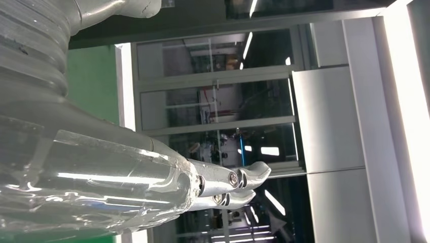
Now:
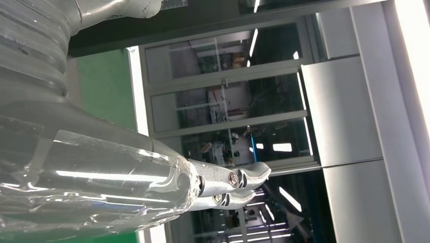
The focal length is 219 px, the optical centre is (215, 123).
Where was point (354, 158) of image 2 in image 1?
[338, 166]
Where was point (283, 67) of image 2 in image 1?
[274, 72]
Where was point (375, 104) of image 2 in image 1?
[361, 114]
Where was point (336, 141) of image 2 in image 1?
[322, 148]
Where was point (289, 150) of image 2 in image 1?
[277, 154]
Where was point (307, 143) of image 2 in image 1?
[294, 148]
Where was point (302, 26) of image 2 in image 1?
[295, 33]
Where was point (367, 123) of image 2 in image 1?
[353, 132]
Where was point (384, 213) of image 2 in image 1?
[363, 220]
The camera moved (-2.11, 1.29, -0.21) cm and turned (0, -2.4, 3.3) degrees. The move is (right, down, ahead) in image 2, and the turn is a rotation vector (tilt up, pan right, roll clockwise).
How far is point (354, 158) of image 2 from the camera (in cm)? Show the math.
Same point in image 1: (338, 166)
Lens distortion: small
Corrected for the turn = (338, 166) rotated by (0, 2.4, -3.3) degrees = (353, 159)
Shift in x = 353 - 354 = -1 px, too small to triangulate
Estimated depth: about 262.6 cm
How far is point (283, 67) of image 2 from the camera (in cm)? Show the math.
Same point in image 1: (274, 72)
Lens distortion: small
Corrected for the turn = (274, 72) rotated by (0, 2.4, -3.3) degrees = (281, 68)
Shift in x = 281 - 283 = -2 px, too small to triangulate
Estimated depth: about 294.9 cm
